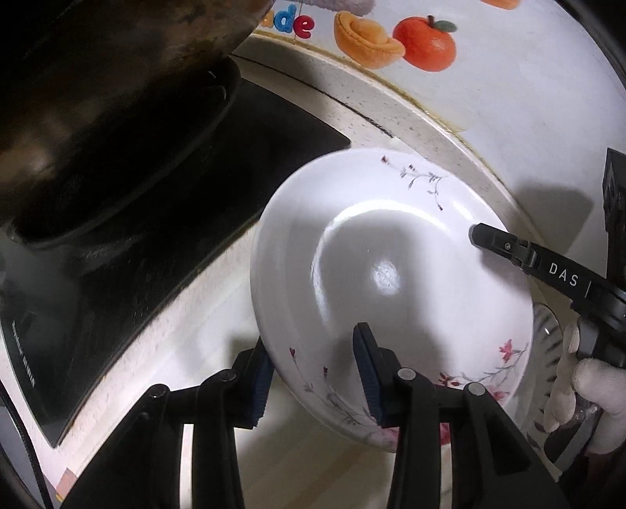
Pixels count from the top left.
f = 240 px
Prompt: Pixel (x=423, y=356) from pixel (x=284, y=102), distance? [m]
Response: 0.263 m.

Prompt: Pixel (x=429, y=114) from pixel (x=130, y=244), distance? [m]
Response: 0.296 m.

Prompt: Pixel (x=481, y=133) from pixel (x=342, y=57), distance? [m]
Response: 0.178 m.

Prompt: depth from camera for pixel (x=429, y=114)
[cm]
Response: 19.9 cm.

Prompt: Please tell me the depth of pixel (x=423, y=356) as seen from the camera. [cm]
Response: 13.6 cm.

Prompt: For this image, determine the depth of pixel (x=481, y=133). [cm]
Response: 17.2 cm.

